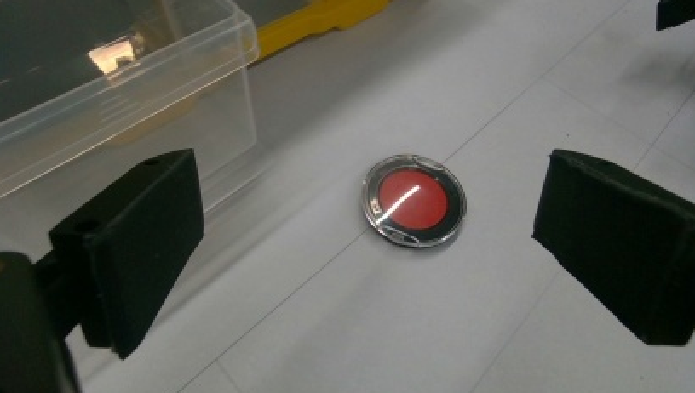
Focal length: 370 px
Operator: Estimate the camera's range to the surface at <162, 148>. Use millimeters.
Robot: Looks like 231 mm.
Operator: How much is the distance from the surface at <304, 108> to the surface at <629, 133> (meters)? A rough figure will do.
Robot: It comes to 0.24 m.
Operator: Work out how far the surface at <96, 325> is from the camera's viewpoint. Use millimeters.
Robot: That's 63 mm.
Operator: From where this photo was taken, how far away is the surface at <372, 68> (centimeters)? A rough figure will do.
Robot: 29 cm or so.
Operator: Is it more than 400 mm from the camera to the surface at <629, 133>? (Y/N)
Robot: N
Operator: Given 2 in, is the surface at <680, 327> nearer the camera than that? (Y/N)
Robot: N
